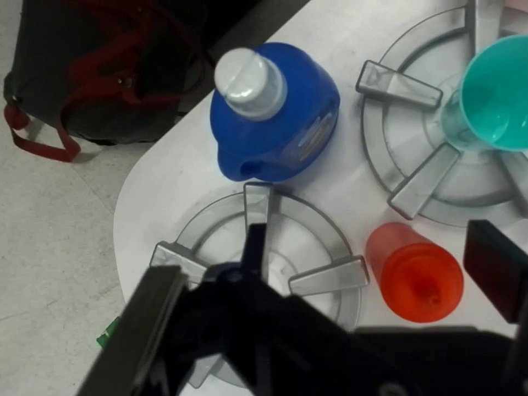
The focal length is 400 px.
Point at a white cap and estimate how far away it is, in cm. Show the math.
Location: (250, 80)
Edges: (223, 56), (277, 111)
Size in the image = sqrt((277 - 223)^2 + (111 - 56)^2) = 77 px
Real size: about 2.9 cm
Distance = focal length * real size / size in the image = 400 * 2.9 / 77 = 15.1 cm
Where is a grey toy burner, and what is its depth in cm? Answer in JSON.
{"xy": [448, 185], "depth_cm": 24.4}
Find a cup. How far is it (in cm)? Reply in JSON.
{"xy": [511, 109], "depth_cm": 21.0}
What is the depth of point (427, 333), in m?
0.095
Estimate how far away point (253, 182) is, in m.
0.252
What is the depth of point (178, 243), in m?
0.274
